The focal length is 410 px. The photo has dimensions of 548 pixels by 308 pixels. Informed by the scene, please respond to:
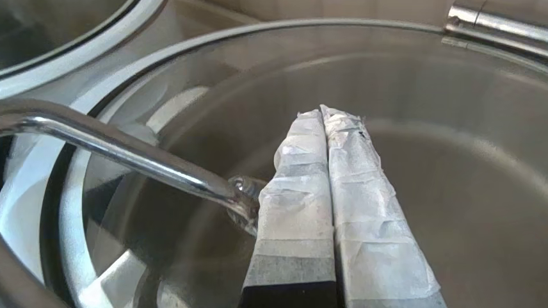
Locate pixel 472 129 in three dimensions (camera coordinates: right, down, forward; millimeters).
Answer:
(165, -21, 333)

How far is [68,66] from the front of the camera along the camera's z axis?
0.385 metres

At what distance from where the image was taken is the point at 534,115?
0.990 ft

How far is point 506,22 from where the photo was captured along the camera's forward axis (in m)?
0.318

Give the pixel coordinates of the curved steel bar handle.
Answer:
(136, 157)

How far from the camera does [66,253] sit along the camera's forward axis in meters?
0.208

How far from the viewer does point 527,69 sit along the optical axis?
30.3cm

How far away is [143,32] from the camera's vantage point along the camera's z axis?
422 mm

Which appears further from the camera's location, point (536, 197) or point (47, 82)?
point (47, 82)

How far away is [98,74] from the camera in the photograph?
0.398 metres

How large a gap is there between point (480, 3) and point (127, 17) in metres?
0.335

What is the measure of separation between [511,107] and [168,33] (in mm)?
351

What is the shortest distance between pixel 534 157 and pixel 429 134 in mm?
80

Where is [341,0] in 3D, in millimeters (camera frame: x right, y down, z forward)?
(82, -185, 488)

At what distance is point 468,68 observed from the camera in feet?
1.071

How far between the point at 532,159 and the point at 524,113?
0.036m
